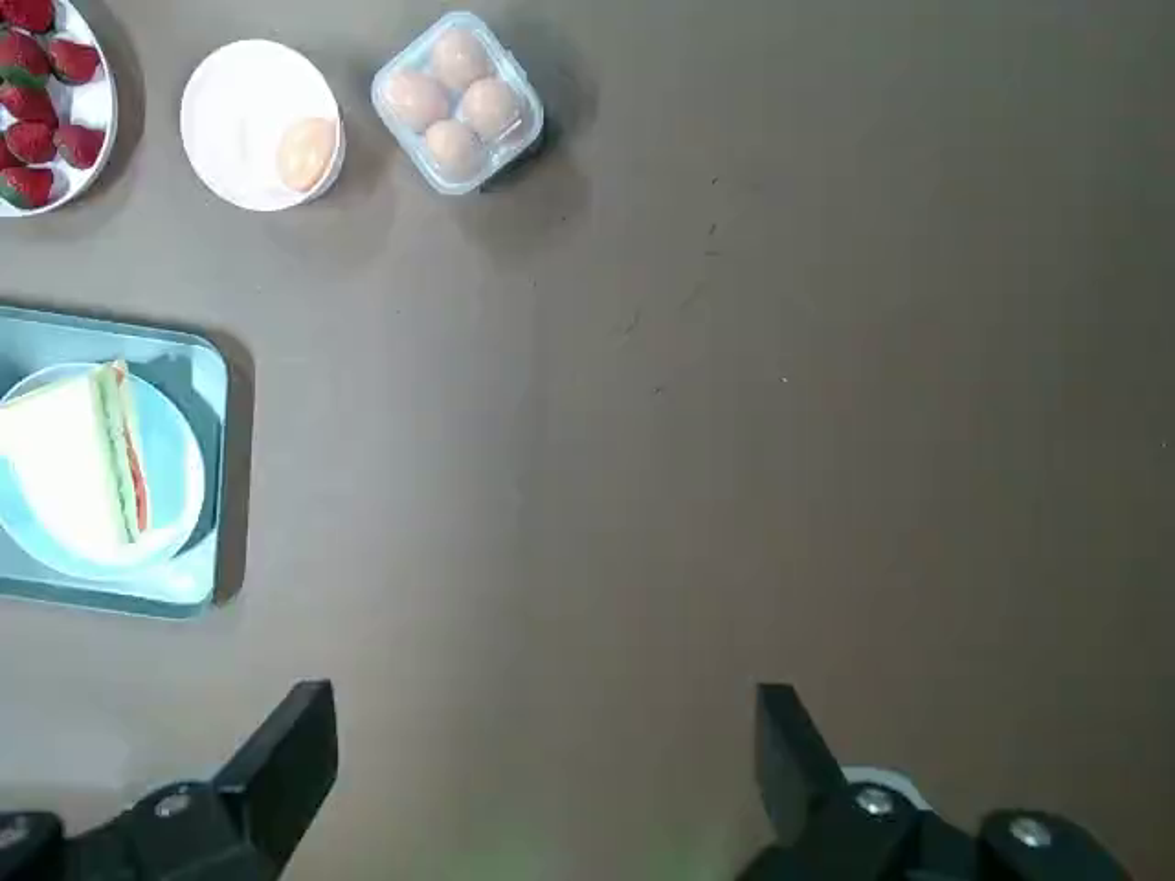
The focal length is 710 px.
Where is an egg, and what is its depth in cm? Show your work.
Pixel: (305, 153)
Edge pixels: (295, 190), (315, 115)
Span in the image = sqrt((315 - 295)^2 + (190 - 115)^2) = 78 px
True span ≈ 5.8 cm
Depth = focal length * true span / span in the image = 710 * 5.8 / 78 = 52.8 cm
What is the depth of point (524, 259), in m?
0.574
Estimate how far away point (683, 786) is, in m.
0.649
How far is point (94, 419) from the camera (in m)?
0.548
